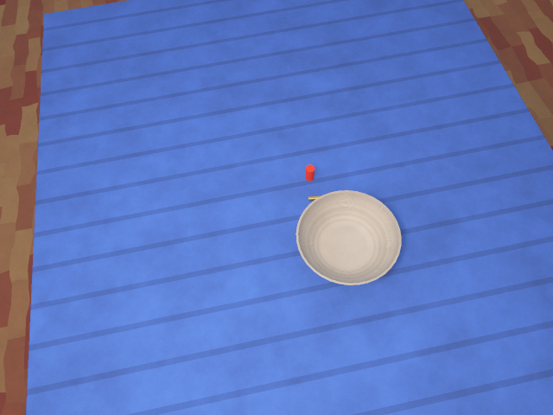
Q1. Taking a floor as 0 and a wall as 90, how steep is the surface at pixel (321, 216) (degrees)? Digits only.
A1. 42

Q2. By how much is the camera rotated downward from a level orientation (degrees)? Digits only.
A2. 61

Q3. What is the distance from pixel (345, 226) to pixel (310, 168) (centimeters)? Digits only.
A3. 10.4

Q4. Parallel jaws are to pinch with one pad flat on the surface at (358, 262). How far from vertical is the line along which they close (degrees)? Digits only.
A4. 1

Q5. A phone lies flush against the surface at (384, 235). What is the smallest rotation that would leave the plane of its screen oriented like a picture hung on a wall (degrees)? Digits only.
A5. 47

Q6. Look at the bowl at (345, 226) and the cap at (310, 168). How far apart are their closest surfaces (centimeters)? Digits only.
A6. 5.0

